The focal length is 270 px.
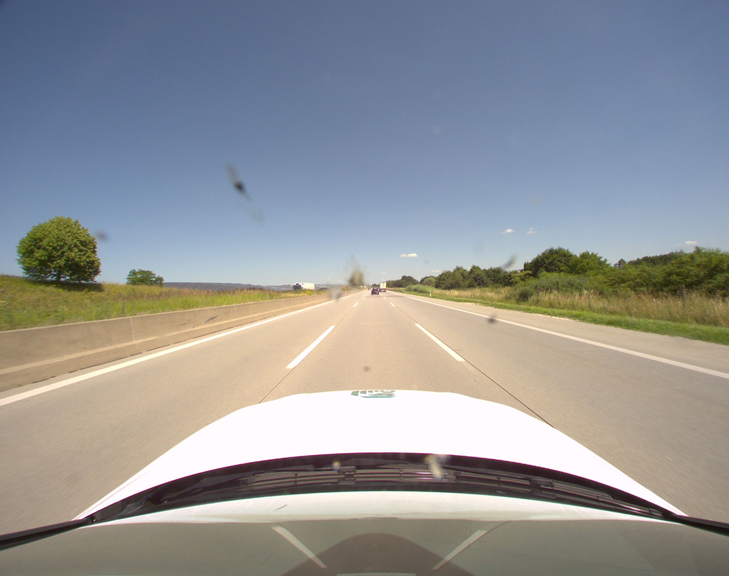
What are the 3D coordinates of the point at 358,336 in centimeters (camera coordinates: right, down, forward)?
(-34, 158, 868)

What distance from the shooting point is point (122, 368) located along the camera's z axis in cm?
555

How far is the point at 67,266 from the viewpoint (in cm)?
3009

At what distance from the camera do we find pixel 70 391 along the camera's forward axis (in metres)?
4.21

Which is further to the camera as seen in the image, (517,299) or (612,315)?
(517,299)

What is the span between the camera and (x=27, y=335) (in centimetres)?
475

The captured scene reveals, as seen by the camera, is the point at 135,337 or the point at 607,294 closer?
the point at 135,337

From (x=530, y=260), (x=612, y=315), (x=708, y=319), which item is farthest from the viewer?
(x=530, y=260)

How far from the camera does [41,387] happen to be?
4425 mm

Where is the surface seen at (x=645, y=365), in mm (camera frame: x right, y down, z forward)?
(5186, 1465, 5122)

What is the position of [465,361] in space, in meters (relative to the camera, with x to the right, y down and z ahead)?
(1.95, 1.52, 5.57)

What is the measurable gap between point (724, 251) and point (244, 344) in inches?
1062

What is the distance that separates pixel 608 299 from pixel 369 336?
1759 centimetres

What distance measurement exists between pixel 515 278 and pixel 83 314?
7278cm

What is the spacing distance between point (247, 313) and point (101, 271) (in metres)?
34.0

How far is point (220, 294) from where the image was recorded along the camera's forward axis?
1172cm

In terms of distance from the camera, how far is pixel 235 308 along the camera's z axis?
1196cm

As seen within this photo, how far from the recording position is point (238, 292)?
13054 millimetres

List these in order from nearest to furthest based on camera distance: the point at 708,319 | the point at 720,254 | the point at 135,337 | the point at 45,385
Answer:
1. the point at 45,385
2. the point at 135,337
3. the point at 708,319
4. the point at 720,254

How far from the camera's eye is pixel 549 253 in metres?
60.9

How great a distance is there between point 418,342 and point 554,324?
663 cm

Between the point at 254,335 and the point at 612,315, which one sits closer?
the point at 254,335

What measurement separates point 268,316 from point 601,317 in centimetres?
1654
